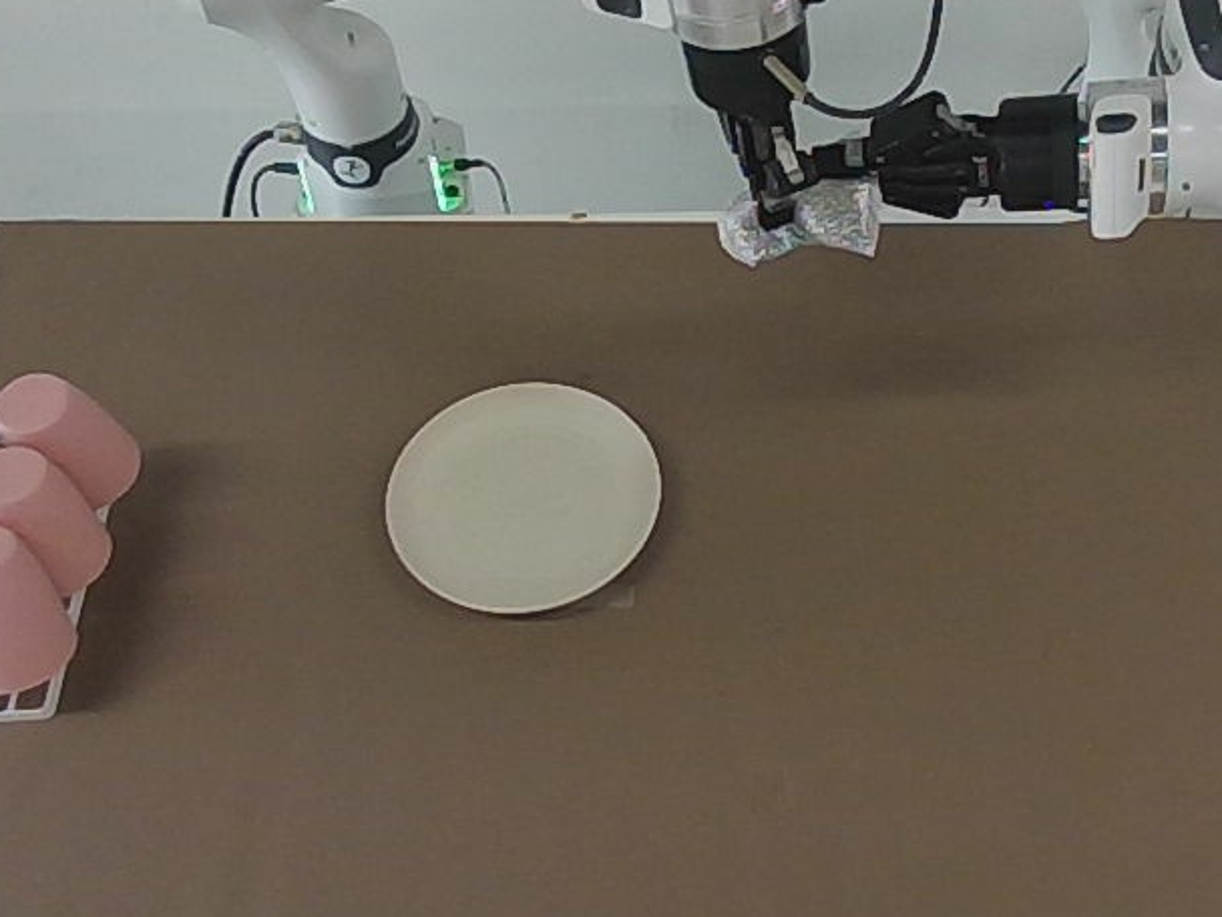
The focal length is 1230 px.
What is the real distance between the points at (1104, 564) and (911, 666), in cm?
19.2
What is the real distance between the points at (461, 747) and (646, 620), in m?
0.17
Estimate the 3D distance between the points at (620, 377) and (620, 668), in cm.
29.5
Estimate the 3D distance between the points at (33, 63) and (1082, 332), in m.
1.54
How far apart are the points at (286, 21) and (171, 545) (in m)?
0.48
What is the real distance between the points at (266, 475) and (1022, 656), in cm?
64.9
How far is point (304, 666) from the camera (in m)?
0.95
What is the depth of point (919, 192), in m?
0.84
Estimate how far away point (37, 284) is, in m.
1.18
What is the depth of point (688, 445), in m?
1.09
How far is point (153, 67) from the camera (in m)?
1.80
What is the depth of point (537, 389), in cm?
108.6
